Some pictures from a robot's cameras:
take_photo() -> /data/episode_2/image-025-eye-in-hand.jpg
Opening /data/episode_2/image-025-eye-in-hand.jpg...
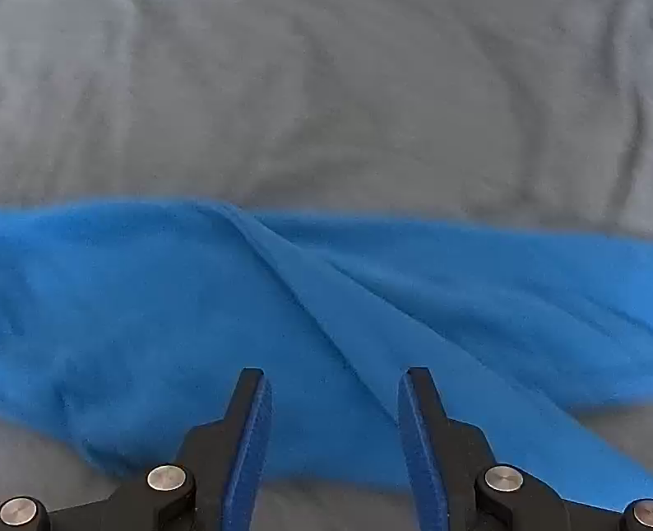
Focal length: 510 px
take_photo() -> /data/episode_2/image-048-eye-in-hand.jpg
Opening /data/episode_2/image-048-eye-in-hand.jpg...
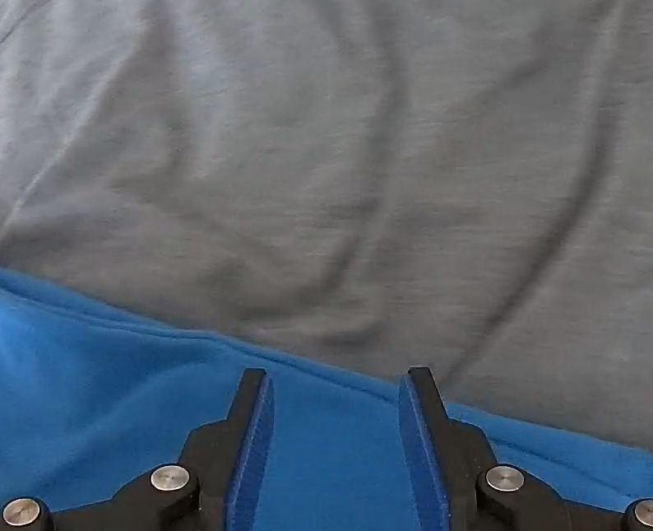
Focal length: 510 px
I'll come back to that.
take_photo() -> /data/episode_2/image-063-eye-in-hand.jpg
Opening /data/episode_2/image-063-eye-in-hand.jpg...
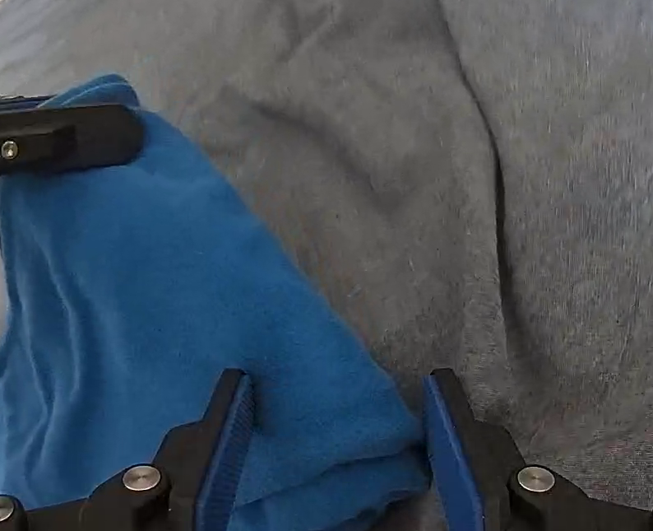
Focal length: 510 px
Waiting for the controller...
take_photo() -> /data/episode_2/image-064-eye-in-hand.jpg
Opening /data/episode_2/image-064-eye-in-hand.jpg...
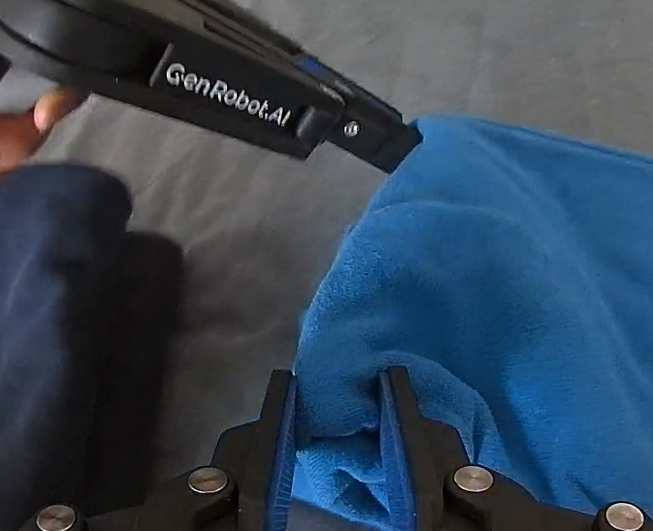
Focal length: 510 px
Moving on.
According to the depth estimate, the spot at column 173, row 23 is 84 mm from the camera.
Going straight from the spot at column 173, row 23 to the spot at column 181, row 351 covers 164 mm.
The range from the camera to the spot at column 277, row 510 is 75 mm.
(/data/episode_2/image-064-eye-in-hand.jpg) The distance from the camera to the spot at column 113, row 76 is 82 mm.
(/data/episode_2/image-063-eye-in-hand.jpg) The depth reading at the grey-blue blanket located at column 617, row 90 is 106 mm.
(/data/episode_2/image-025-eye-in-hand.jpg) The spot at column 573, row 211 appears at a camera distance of 326 mm.
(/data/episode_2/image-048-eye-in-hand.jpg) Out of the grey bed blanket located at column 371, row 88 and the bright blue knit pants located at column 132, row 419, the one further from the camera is the grey bed blanket.
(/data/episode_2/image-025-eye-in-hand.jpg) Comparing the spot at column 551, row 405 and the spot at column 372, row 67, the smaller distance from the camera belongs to the spot at column 551, row 405.
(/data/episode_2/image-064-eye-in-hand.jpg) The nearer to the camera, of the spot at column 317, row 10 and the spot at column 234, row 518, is the spot at column 234, row 518.
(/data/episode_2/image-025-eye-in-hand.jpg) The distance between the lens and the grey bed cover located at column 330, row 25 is 448 mm.
